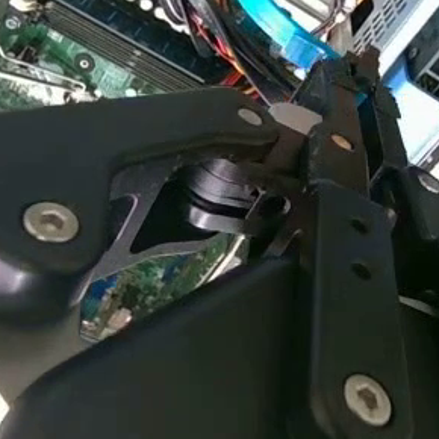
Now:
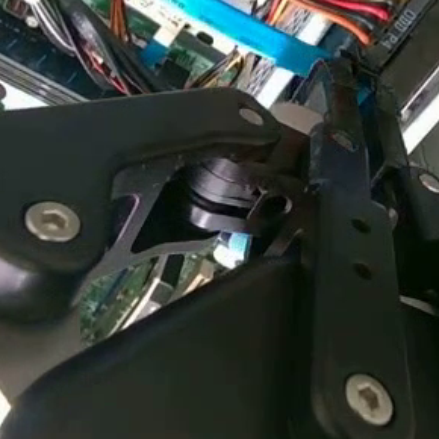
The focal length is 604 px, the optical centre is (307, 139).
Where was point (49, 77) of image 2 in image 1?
[145, 46]
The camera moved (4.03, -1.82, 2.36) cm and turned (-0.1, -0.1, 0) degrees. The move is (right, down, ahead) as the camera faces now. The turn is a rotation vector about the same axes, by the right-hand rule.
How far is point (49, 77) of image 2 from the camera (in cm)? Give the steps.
Match in image 1: (145, 46)
Lens distortion: small
Corrected for the turn = (145, 46) rotated by (0.1, 0.1, 0) degrees = (146, 45)
Parallax in x = 146 - 49 = 97 px
Pixels from centre = 146 - 307 = -161 px
Depth = (focal length · move right - pixels from centre · move ahead) / parallax = (604 · 4.03 - (-161) · 2.36) / 97 = (2434.12 - (-379.96)) / 97 = 2814.08 / 97 = 29.0 cm
